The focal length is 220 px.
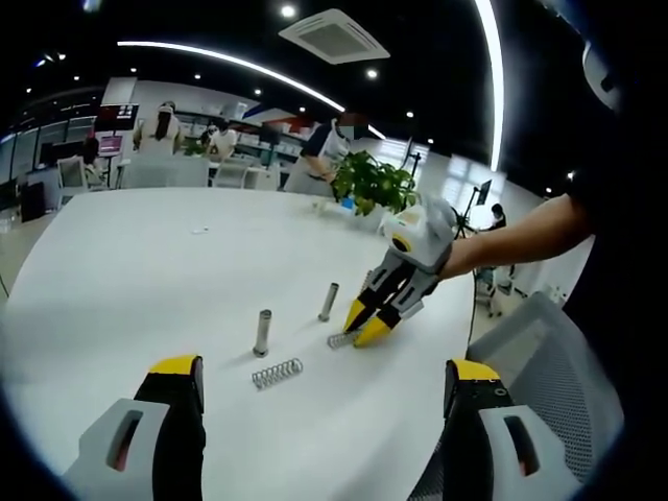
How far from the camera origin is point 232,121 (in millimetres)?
3988

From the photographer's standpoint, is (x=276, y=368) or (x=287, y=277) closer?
(x=276, y=368)

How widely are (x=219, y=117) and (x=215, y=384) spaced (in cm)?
539.5

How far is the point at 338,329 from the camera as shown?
0.30 m

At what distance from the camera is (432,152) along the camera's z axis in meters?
4.13

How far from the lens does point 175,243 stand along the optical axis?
0.37 metres

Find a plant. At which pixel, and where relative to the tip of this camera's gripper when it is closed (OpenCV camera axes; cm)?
(375, 183), offset (18.3, -36.8, 72.6)

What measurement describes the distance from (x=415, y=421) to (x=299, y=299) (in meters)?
0.24

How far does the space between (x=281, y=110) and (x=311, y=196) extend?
471.7 cm

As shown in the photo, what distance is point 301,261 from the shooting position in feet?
1.55

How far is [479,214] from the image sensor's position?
124.76 inches

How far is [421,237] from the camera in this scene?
215mm

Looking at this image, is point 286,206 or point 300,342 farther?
point 286,206

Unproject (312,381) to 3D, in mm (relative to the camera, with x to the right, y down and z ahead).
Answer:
(-17, 126, 203)

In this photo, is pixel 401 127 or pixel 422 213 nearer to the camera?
pixel 422 213

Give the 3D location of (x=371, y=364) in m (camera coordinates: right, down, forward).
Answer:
(0.051, 0.128, 0.245)

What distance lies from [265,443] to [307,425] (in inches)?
1.65

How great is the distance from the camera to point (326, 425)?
157 mm
